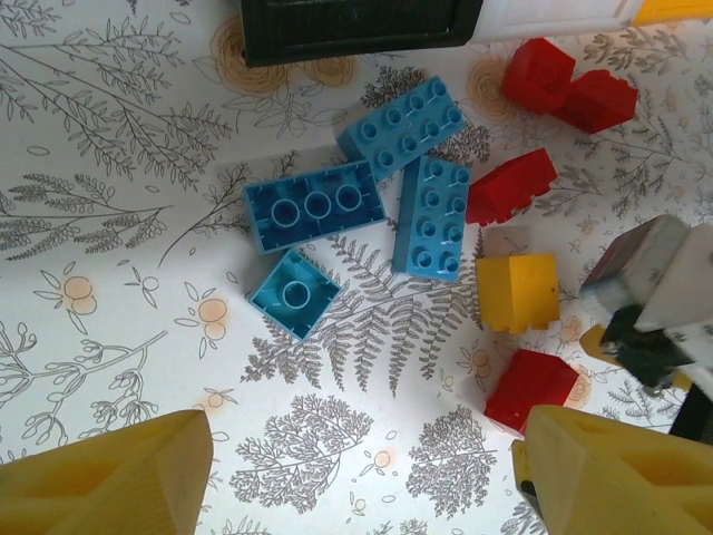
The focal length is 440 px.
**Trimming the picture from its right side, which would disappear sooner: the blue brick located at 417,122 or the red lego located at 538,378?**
The red lego

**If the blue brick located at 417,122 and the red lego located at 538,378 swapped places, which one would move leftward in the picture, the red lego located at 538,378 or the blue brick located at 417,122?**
The red lego

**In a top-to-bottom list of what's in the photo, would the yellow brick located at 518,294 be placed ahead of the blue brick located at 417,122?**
No

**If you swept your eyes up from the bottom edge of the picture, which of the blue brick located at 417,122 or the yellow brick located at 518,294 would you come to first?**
The yellow brick

